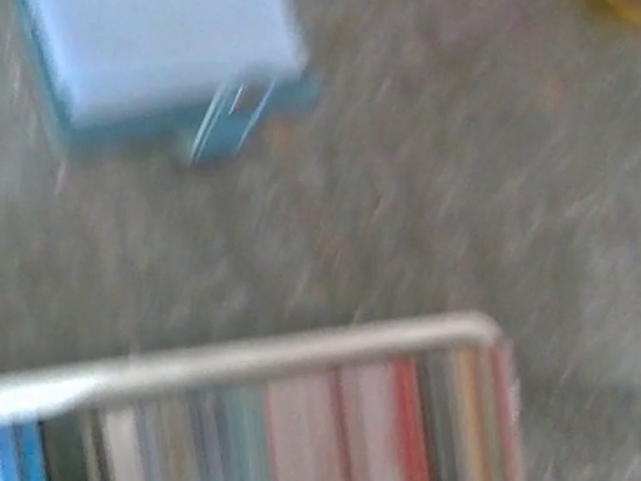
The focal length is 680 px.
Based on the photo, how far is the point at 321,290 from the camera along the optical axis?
271 millimetres

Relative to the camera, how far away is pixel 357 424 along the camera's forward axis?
21.0 centimetres

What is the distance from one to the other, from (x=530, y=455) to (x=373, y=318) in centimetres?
11.8

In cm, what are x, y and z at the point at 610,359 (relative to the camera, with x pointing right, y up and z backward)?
(15.5, -6.4, -37.6)

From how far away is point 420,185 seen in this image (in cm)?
30.7

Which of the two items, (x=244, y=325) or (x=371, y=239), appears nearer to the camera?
(x=244, y=325)

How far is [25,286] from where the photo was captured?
20.6 centimetres

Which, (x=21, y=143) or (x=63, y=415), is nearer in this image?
(x=63, y=415)

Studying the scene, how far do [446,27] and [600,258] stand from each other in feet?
0.494

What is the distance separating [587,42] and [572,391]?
18.6 cm

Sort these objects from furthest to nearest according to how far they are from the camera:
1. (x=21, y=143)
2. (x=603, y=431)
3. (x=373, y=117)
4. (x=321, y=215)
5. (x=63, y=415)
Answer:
(x=603, y=431), (x=373, y=117), (x=321, y=215), (x=21, y=143), (x=63, y=415)

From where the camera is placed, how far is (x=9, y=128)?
0.208 meters

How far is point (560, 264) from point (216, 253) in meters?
0.194

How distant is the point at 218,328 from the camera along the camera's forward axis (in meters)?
0.243

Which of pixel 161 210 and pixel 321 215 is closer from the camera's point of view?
pixel 161 210

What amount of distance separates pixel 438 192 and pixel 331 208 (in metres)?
0.060

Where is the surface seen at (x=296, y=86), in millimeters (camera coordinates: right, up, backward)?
(-9, 58, -264)

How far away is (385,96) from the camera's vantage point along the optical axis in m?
0.300

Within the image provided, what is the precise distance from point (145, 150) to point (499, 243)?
7.02 inches

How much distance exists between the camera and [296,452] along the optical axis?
197 mm

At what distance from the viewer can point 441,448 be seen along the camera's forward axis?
9.01 inches

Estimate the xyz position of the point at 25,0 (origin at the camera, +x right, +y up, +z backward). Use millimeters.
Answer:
(-93, 76, -211)

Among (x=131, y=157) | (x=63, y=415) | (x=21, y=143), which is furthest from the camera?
(x=131, y=157)
